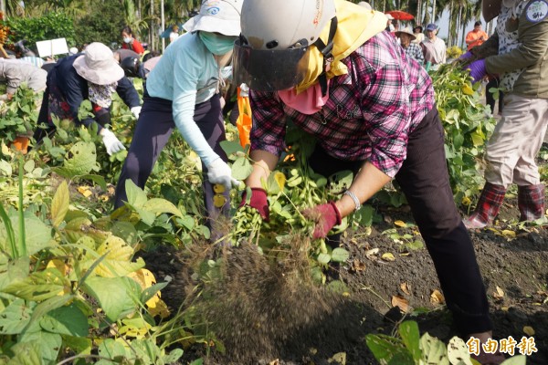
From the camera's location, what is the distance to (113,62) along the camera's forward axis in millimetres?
4598

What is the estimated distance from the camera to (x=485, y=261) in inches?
132

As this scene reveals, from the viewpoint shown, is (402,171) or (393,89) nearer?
(393,89)

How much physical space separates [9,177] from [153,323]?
6.08ft

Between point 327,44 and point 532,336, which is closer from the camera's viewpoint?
point 327,44

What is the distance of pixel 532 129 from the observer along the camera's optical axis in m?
3.76

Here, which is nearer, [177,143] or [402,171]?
[402,171]

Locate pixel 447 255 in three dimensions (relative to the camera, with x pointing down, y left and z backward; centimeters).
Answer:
(29, -69, -222)

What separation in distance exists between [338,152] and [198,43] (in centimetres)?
113

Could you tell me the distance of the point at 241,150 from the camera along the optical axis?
2.28m

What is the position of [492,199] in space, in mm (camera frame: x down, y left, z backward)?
(118, -1530, -3918)

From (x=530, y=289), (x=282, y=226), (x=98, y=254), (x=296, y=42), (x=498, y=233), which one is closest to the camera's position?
(x=98, y=254)

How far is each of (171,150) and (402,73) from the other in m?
2.69

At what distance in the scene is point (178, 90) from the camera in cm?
296

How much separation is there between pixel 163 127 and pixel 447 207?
71.8 inches

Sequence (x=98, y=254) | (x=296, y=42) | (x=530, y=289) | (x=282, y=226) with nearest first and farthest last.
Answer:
1. (x=98, y=254)
2. (x=296, y=42)
3. (x=282, y=226)
4. (x=530, y=289)

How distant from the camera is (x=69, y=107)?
4867mm

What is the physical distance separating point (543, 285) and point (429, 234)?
137 centimetres

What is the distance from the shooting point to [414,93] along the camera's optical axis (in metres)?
2.11

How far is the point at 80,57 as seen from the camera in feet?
15.3

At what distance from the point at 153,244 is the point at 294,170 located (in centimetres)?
75

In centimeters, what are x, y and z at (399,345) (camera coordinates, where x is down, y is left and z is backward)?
(45, -35, -154)

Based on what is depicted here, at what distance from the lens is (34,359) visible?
1.17m
